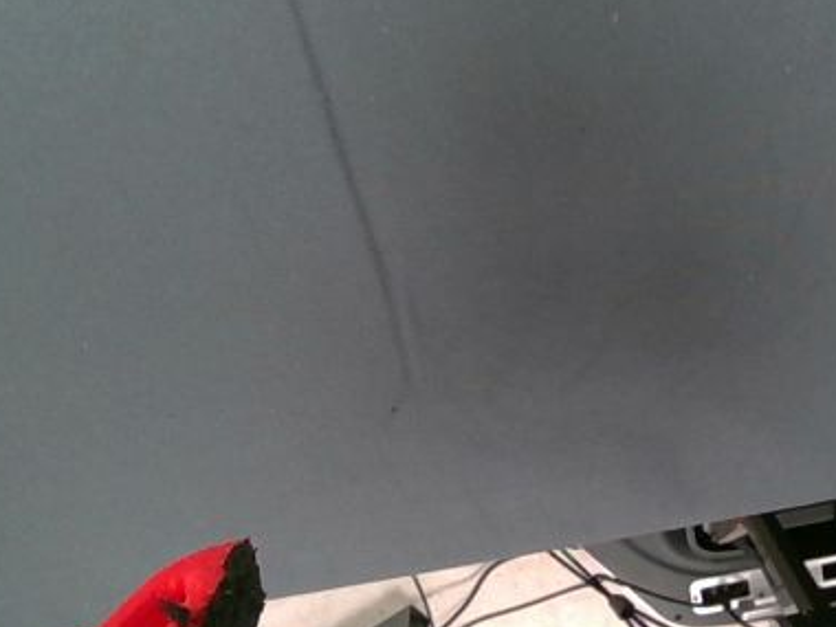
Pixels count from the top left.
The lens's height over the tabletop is 22.7 centimetres.
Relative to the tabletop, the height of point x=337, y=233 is 0.0 centimetres.
